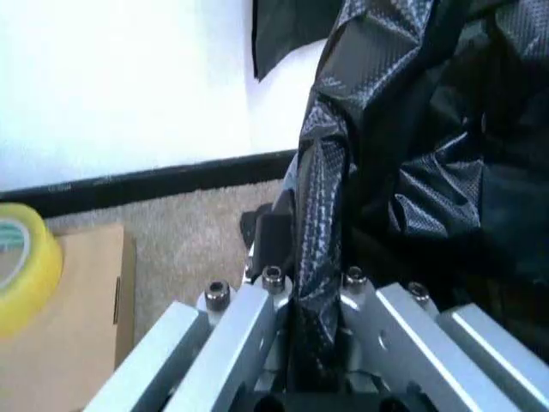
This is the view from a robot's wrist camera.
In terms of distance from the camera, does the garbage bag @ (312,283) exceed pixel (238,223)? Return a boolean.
false
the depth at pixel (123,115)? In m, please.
0.397 meters
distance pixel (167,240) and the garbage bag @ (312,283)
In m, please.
0.432 meters
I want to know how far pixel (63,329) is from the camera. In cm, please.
33.6 centimeters
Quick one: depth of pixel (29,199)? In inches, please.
17.4 inches
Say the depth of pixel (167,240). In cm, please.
47.5 centimeters
